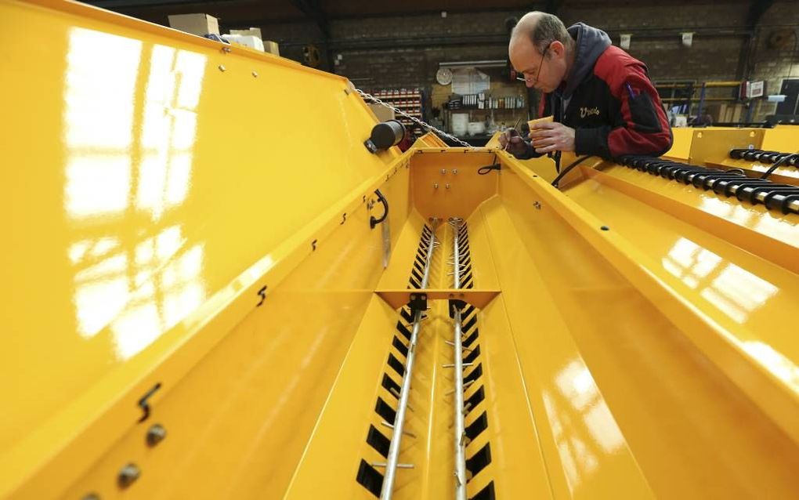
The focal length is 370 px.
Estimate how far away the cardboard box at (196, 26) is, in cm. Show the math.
Endpoints: (168, 24), (218, 24)
True size: about 28.8 cm
Size in the image = 218 - 168 = 50 px
Distance = focal length * true size / size in the image = 370 * 28.8 / 50 = 213.1 cm
